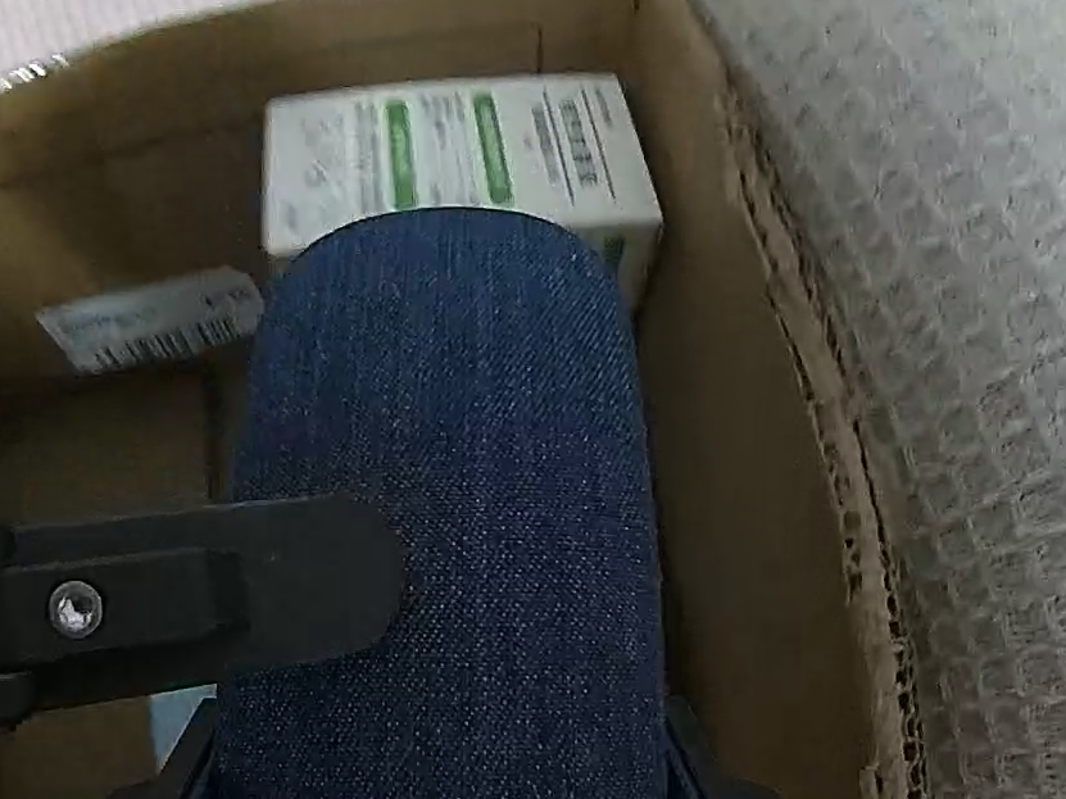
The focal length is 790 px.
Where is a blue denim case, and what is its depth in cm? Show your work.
Position in the image: (440, 664)
Edges: (223, 699), (662, 721)
Apparent span = √((662 − 223)² + (721 − 699)²) = 440 px
Actual span ≈ 5.8 cm
Depth = focal length × actual span ÷ apparent span = 790 × 5.8 ÷ 440 = 10.4 cm
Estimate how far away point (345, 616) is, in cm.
8.9
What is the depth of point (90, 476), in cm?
27.4
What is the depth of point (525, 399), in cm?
10.4
